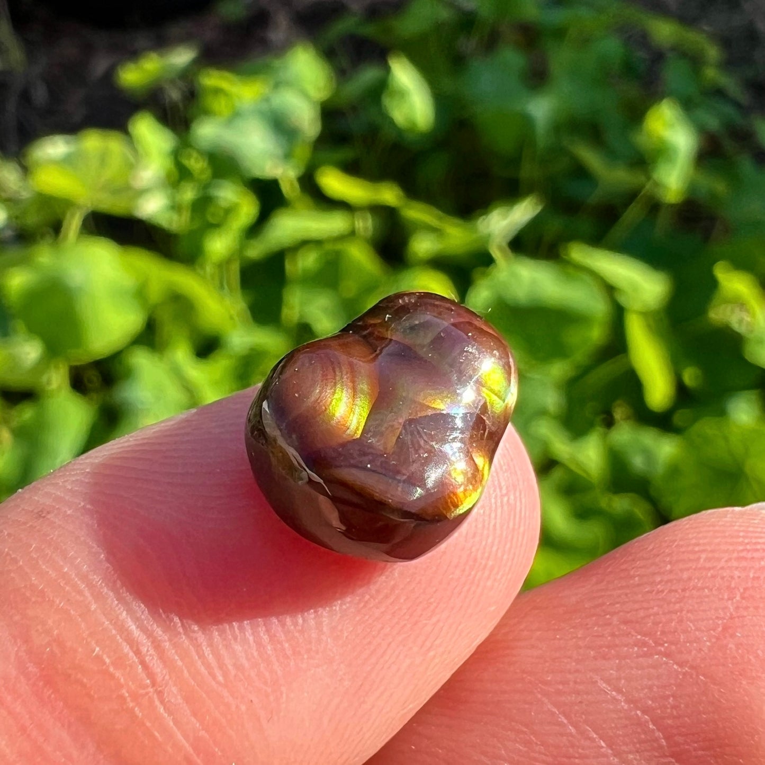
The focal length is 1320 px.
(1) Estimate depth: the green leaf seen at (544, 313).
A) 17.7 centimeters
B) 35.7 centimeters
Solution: B) 35.7 centimeters
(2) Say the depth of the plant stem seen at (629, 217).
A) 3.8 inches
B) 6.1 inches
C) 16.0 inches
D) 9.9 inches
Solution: C) 16.0 inches
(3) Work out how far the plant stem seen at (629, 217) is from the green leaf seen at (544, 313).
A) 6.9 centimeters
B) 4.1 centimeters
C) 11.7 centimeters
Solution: A) 6.9 centimeters
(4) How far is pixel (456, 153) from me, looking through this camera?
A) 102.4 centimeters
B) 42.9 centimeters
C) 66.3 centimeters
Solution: B) 42.9 centimeters
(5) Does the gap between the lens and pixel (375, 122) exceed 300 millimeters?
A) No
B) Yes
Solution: B) Yes
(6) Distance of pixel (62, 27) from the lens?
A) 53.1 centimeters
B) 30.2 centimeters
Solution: A) 53.1 centimeters
